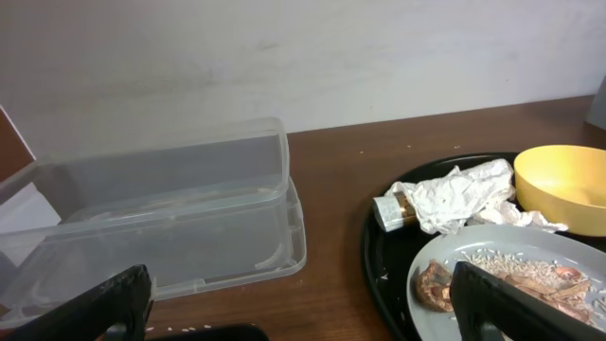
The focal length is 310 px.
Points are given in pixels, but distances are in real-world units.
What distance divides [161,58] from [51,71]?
0.20 meters

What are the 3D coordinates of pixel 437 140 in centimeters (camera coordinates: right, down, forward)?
(23.0, -5.3, 52.6)

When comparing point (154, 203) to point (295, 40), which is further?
point (295, 40)

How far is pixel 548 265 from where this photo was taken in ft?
0.90

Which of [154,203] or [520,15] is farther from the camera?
[520,15]

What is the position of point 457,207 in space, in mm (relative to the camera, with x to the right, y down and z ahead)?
(160, 37, 318)

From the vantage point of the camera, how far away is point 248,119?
2.002 ft

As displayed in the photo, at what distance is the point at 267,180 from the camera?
0.46 meters

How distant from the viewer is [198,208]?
0.831ft

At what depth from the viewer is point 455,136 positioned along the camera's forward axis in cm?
52.8

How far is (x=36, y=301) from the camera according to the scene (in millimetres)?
307

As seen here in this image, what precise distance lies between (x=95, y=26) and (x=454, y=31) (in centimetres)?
61.9

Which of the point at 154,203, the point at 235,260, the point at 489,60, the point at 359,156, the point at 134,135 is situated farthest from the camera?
the point at 134,135

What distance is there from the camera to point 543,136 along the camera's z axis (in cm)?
49.5

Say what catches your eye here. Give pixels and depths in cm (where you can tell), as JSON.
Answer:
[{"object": "clear rectangular plastic tub", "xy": [170, 198]}, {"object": "crumpled white napkins", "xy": [454, 193], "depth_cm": 32.5}]

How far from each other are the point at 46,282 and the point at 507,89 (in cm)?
76.4

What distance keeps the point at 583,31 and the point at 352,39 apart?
419mm

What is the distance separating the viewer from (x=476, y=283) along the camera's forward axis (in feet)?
0.27
